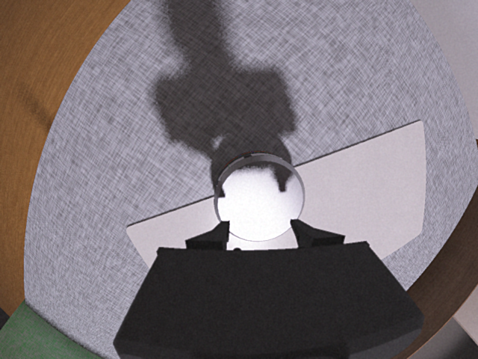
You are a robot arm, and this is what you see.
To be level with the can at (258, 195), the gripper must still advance 1 in.
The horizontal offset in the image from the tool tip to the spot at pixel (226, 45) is 1 in to the left.
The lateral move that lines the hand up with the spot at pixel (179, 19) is 3 in to the left.
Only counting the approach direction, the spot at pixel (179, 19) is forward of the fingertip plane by 2 in.
